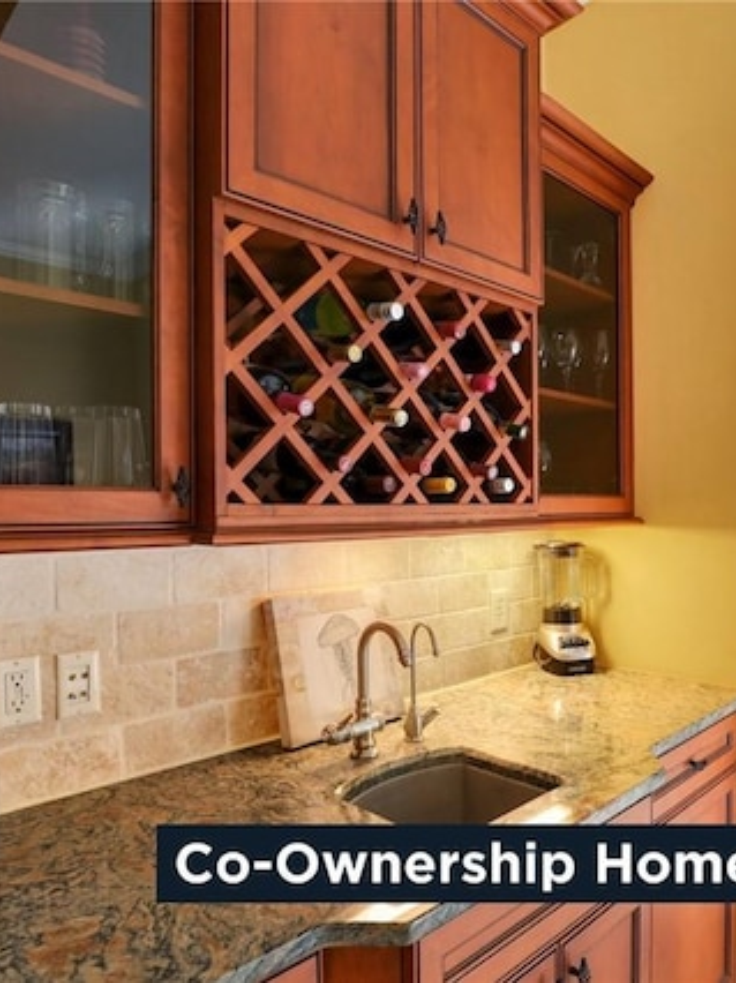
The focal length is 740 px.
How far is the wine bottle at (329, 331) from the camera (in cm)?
125.9
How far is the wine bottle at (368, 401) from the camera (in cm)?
130.1
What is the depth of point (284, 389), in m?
1.161
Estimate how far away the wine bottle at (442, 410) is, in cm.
143.8
